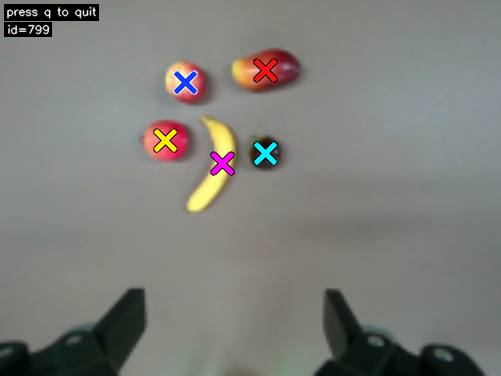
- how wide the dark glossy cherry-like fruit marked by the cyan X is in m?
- Roughly 0.060 meters.
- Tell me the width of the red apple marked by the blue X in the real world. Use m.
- Just about 0.070 meters.
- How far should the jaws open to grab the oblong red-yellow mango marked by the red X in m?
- It measures about 0.064 meters.
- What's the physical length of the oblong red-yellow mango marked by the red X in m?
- It comes to about 0.116 meters.
